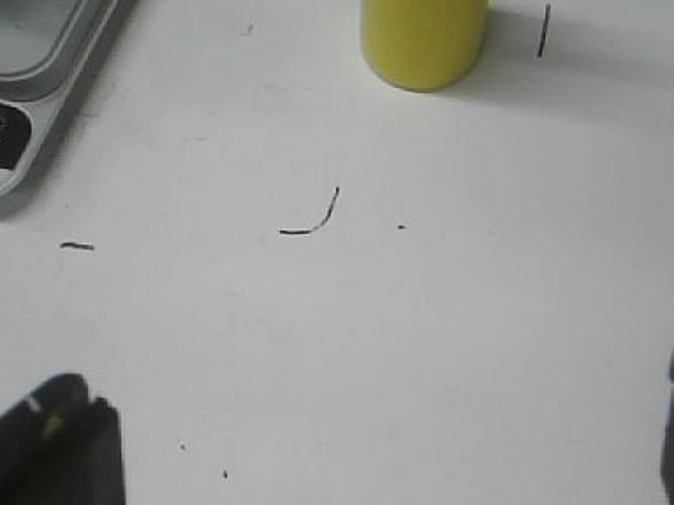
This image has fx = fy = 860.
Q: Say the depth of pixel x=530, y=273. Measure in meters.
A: 0.393
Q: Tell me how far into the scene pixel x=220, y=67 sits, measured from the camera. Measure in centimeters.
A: 45.1
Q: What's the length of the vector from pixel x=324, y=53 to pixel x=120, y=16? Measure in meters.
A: 0.113
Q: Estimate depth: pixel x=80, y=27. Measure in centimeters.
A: 42.8
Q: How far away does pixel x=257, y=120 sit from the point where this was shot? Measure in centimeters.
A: 43.5
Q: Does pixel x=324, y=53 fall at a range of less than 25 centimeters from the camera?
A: No
